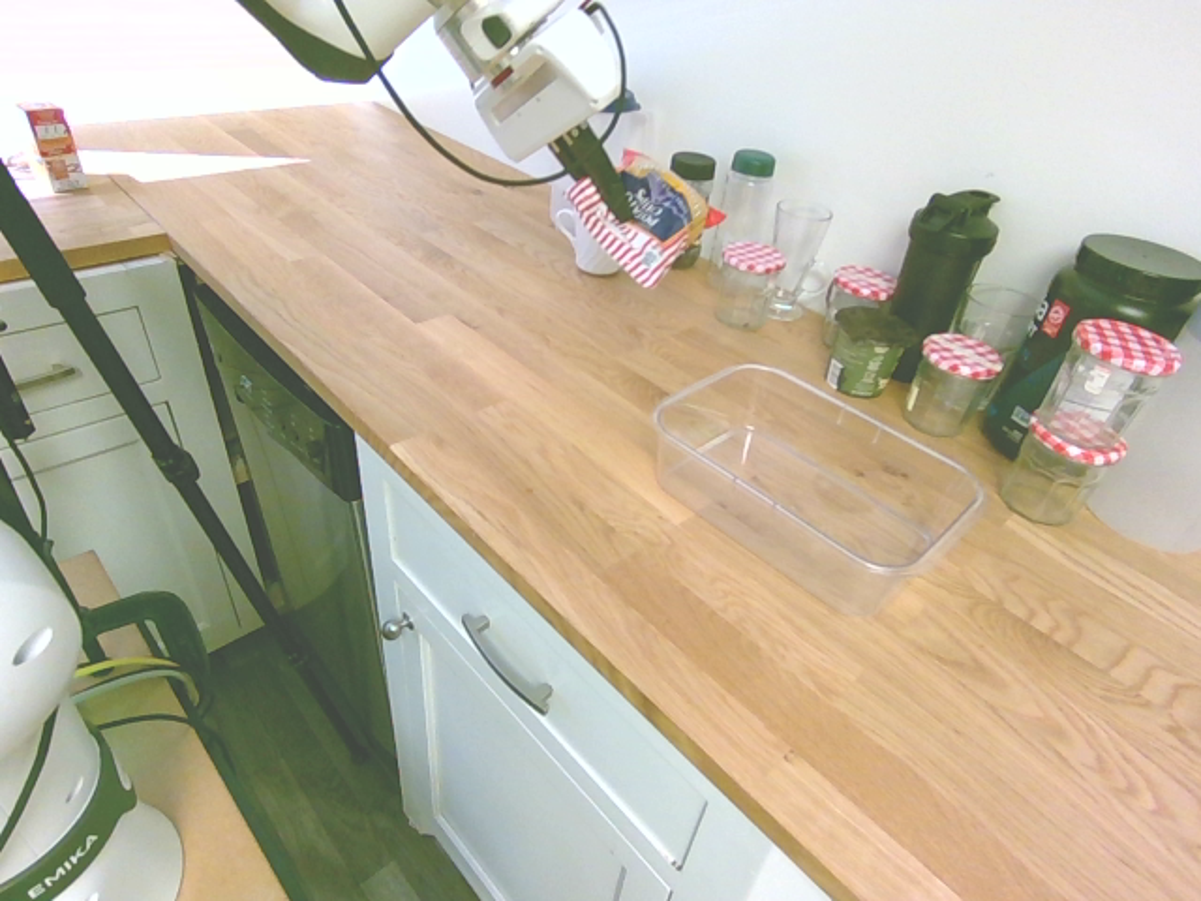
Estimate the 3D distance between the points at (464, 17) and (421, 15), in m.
0.067
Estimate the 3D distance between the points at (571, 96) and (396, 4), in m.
0.147
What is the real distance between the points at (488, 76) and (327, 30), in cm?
16.0
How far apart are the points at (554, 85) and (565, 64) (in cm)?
3.7
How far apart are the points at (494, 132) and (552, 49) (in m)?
0.183
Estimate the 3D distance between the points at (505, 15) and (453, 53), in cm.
8.7
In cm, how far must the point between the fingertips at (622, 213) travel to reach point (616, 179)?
3.3
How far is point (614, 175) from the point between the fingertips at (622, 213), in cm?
3.7
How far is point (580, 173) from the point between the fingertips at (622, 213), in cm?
5.4
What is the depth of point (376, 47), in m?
0.549
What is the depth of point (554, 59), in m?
0.575
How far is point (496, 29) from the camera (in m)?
0.583
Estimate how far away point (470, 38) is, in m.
0.606
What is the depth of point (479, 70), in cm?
62.8
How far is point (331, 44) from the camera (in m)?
0.532
